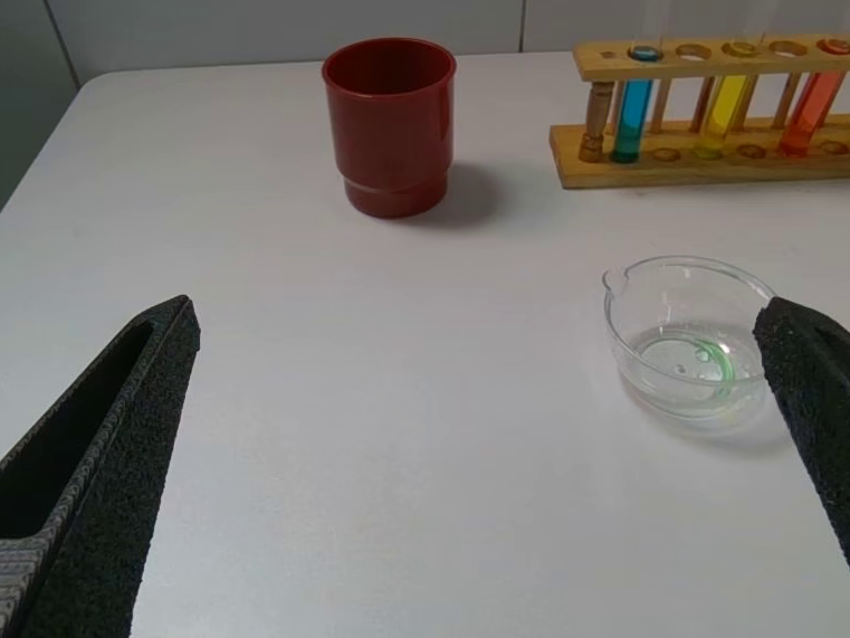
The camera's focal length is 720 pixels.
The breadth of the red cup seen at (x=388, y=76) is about 7.3 centimetres.
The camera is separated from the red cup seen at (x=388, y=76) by 47.9 centimetres.
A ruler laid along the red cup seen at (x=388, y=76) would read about 11.6 centimetres.
